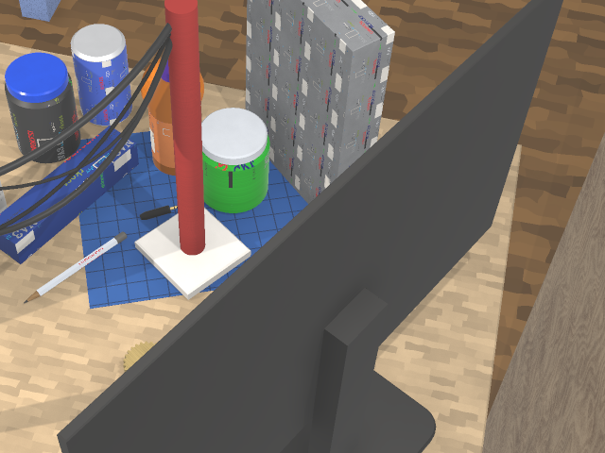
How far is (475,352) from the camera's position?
47.86 inches

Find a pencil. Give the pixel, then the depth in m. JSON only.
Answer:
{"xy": [77, 266], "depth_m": 1.247}

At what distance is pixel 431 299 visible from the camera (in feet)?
4.120

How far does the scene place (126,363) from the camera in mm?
1159

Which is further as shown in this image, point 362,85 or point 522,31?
point 362,85

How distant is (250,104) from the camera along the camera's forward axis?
1341 mm

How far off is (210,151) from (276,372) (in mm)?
433

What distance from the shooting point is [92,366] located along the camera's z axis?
117.9 cm

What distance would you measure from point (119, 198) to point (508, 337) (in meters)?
1.119

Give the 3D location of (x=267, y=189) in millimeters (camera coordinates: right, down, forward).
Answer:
(-43, -46, 1324)

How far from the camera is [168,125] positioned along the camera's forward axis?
1.274 meters

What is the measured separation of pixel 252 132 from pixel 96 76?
0.703 ft

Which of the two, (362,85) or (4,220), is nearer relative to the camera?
(362,85)

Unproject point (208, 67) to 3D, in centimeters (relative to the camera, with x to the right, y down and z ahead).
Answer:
(-22.8, -38.6, 261.9)

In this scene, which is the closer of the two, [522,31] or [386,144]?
[386,144]

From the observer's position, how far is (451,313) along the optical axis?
4.086ft

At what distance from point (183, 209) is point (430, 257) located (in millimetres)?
295

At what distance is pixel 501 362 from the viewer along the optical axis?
2.162 m
